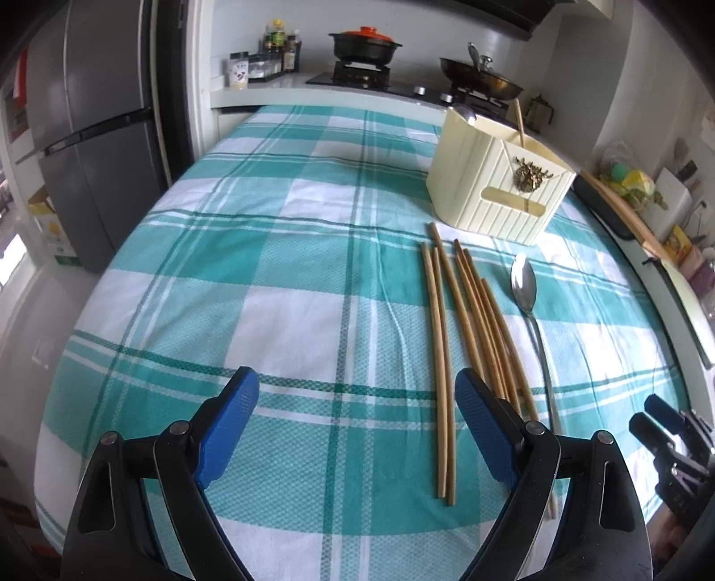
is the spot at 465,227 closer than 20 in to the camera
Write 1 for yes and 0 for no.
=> 1
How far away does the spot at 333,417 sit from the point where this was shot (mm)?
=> I'd estimate 161 mm.
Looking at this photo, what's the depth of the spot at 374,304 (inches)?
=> 8.7 in.
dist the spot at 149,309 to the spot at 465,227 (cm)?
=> About 34.2 cm apart.
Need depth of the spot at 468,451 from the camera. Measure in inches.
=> The spot at 468,451 sits about 6.0 in away.
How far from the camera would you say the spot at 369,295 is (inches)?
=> Depth: 8.9 in.
